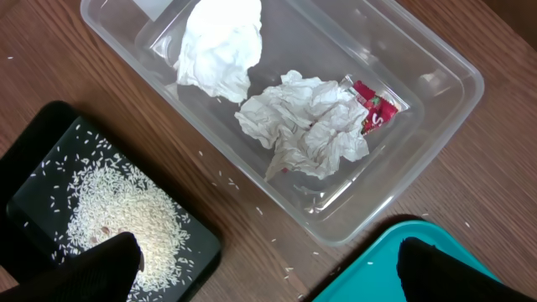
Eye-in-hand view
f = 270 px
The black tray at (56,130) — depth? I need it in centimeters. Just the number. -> 33.9
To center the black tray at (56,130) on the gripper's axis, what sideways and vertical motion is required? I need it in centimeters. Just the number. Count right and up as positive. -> [-26.7, -5.3]
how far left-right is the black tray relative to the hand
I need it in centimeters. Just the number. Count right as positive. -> -26.7
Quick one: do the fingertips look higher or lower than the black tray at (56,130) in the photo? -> lower
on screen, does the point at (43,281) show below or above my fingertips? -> below
